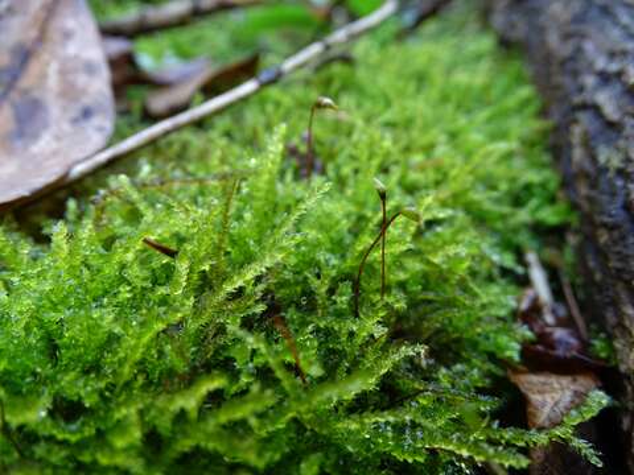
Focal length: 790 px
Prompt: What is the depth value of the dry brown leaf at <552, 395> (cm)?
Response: ~12.0 cm

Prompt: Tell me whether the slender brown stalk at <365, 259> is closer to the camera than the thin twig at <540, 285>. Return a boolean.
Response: True

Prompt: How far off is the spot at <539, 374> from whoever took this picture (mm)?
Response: ~124 mm

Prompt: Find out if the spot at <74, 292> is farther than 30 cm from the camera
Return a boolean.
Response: False

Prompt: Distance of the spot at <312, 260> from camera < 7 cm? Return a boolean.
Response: False

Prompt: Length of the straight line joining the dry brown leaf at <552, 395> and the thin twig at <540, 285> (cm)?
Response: ~2.9 cm

